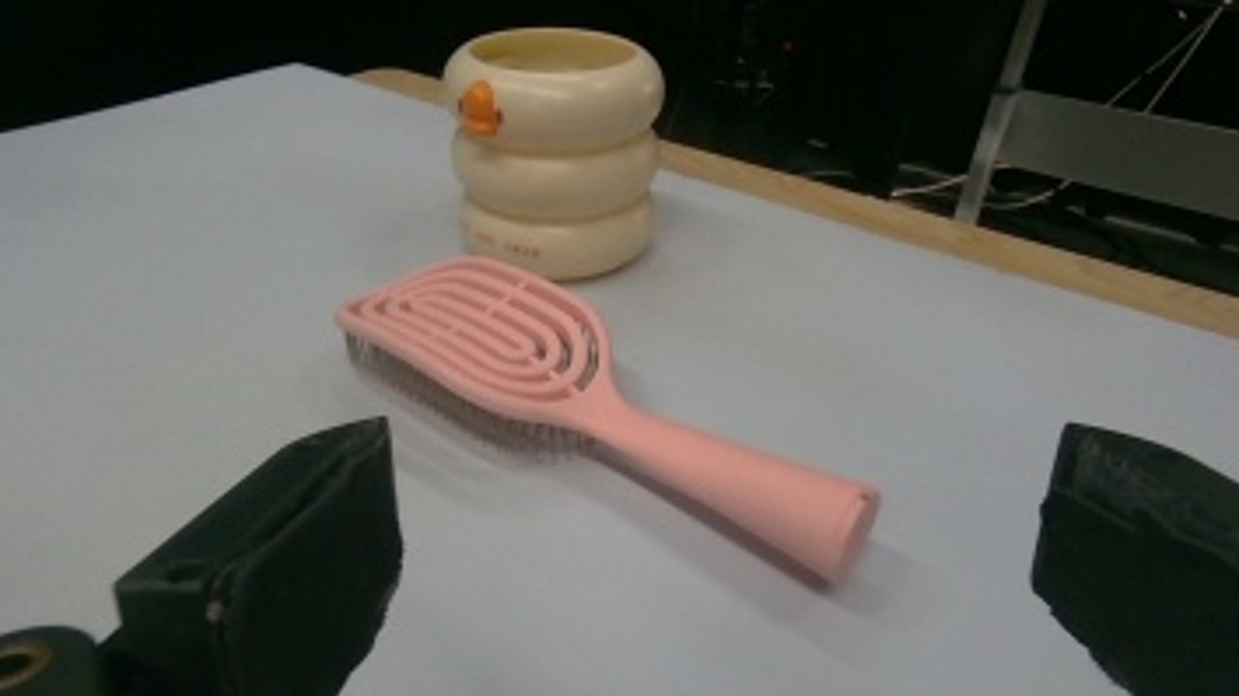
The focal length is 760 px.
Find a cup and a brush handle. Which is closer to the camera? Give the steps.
Cup: pixel (554, 92), depth ~ 32.2 cm
Brush handle: pixel (796, 505), depth ~ 22.5 cm
Compare the depths: 22.5 < 32.2
Answer: brush handle
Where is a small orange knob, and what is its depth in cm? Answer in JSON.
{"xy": [477, 103], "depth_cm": 32.4}
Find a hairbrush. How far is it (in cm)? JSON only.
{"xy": [477, 327], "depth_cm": 29.5}
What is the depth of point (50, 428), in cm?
28.4
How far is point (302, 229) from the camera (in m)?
0.417
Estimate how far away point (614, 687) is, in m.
0.211
